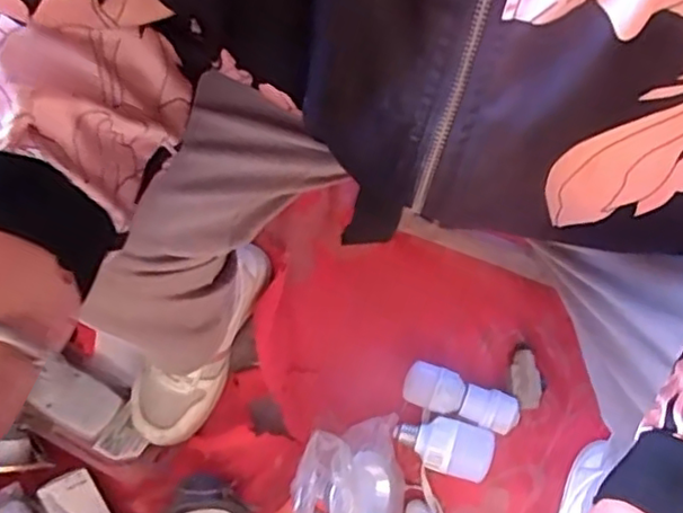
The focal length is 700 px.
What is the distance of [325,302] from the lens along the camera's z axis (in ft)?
2.70

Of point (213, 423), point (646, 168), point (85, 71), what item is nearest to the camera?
point (646, 168)

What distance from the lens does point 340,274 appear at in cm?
83.5

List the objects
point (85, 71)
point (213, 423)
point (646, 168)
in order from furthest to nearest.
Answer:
point (213, 423), point (85, 71), point (646, 168)

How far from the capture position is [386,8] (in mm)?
250

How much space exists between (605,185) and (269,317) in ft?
1.86

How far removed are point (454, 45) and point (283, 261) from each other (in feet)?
1.92

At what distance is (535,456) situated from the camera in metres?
0.75

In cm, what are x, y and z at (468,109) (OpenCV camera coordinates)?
(4.9, -5.4, 26.5)

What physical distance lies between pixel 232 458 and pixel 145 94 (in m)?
0.53

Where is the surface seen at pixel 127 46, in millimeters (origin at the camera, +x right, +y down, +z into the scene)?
(-90, -89, 328)

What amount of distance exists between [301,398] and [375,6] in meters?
0.59

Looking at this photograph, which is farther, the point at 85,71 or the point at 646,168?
the point at 85,71

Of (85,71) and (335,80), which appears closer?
(335,80)

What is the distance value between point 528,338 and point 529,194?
0.52 meters

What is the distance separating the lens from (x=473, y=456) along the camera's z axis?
71.0 cm

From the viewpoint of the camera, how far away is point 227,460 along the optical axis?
0.78 m

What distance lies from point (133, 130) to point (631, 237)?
22.8 cm

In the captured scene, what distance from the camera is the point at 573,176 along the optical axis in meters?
0.28

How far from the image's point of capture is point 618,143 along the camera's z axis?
0.26 meters

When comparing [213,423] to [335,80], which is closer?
[335,80]

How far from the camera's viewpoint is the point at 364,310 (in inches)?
32.49

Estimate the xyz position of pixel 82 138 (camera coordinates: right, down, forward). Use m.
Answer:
(-0.103, -0.046, 0.306)
